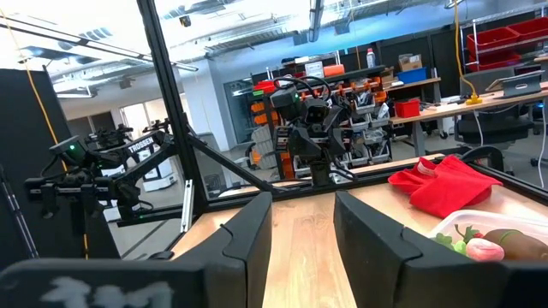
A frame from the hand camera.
I want to know the distance between the gripper fingertips and the tupperware seen at 488,235. Measure in centimetres.
36.9 centimetres
